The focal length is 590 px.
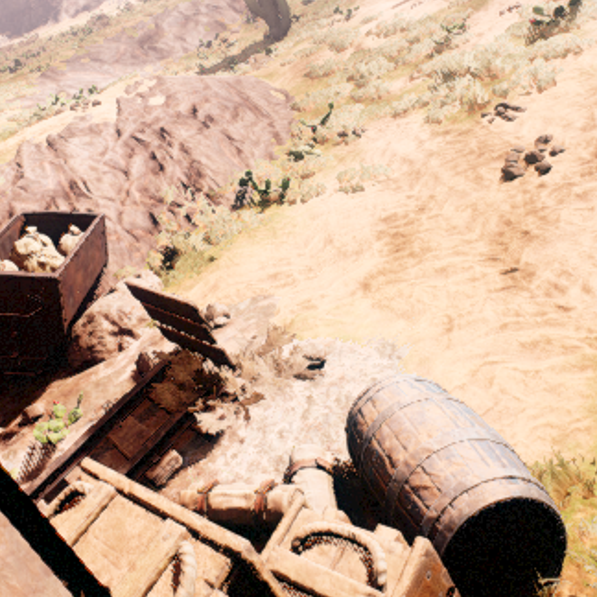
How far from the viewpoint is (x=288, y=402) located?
174 inches

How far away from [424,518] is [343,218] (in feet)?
15.6

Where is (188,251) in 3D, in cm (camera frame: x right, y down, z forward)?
(-143, -65, 754)

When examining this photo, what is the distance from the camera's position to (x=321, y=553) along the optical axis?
2.61 metres

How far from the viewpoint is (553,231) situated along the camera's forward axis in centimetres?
508

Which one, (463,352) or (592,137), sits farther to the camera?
(592,137)

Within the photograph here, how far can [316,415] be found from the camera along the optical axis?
420 cm

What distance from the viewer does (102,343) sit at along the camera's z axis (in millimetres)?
6046

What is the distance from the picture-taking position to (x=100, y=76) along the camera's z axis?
21.7 meters

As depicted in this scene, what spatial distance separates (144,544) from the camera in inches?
84.4

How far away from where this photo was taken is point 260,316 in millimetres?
5749

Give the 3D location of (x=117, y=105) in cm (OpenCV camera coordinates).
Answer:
(-320, -341, 975)

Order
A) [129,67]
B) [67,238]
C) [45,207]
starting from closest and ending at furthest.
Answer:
[67,238]
[45,207]
[129,67]

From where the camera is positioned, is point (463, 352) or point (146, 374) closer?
point (463, 352)

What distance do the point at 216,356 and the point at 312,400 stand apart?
2.45 ft

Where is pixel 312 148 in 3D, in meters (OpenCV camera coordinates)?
(0.21, -2.45, 9.25)

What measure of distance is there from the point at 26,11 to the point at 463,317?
54.0 m

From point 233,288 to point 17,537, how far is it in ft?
17.9

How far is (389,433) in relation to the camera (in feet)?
10.0

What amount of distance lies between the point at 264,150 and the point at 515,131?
4.35m

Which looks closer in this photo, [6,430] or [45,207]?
[6,430]

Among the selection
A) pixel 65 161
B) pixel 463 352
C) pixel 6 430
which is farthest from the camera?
pixel 65 161

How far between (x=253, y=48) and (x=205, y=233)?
1456 cm
